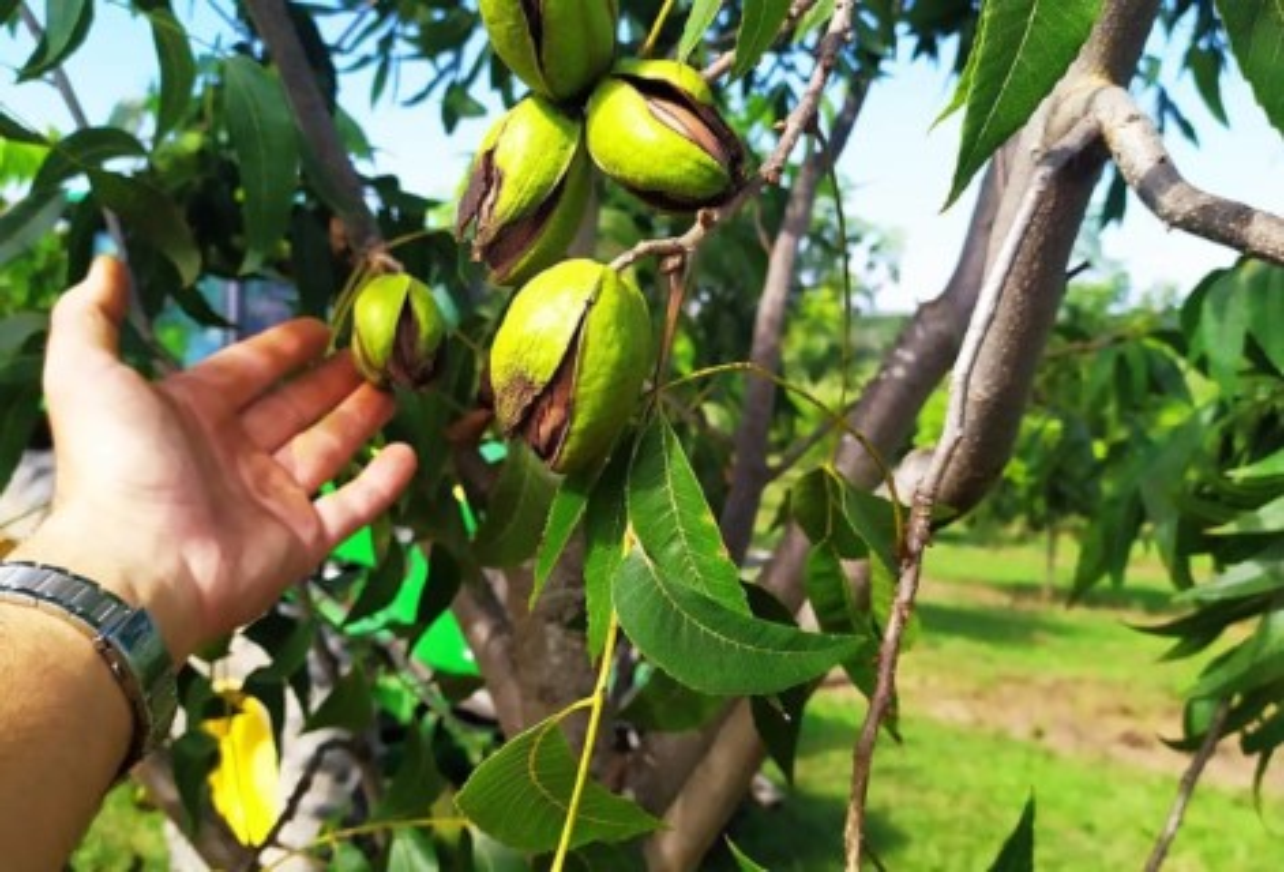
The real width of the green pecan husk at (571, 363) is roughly four centimetres.
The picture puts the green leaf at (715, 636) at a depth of forty-eight centimetres.
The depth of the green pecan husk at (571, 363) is fifty-one centimetres.
